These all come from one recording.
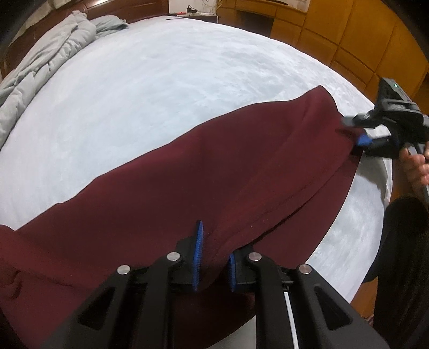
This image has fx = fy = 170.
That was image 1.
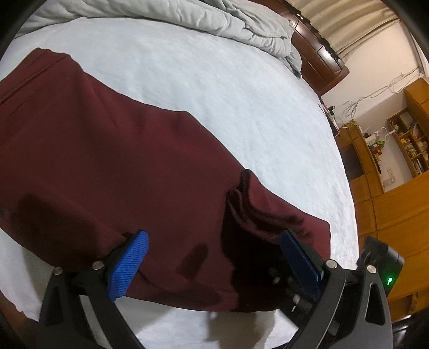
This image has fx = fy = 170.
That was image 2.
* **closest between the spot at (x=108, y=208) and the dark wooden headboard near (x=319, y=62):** spot at (x=108, y=208)
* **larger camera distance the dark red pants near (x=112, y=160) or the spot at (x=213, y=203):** spot at (x=213, y=203)
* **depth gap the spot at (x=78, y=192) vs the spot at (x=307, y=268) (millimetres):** 33
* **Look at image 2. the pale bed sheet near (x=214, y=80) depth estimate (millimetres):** 317
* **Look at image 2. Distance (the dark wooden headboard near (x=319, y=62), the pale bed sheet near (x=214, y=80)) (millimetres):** 1823
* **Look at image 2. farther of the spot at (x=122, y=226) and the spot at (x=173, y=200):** spot at (x=173, y=200)
